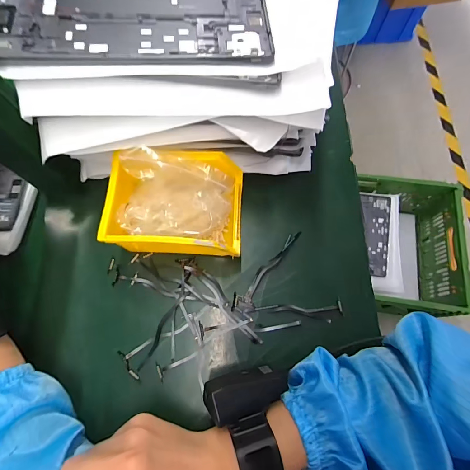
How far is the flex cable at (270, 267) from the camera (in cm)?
35.1
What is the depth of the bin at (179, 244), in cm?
33.0
